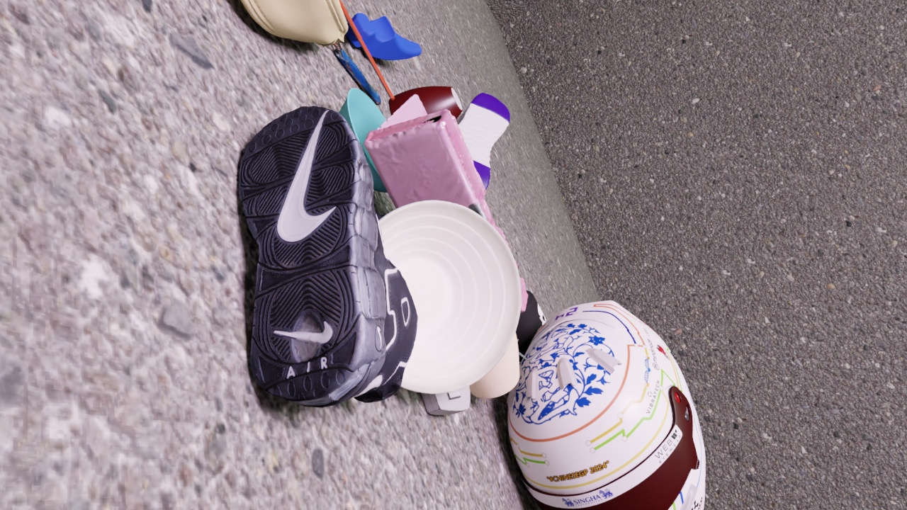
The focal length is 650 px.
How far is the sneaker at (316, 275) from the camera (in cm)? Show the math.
Edge pixels: (314, 107), (335, 405)
Physical size across the line of sight ≈ 23.3 cm
Size in pixels = √((335 - 314)² + (405 - 107)²) = 299 px
Distance = focal length × physical size / size in pixels = 650 × 23.3 / 299 = 50.7 cm
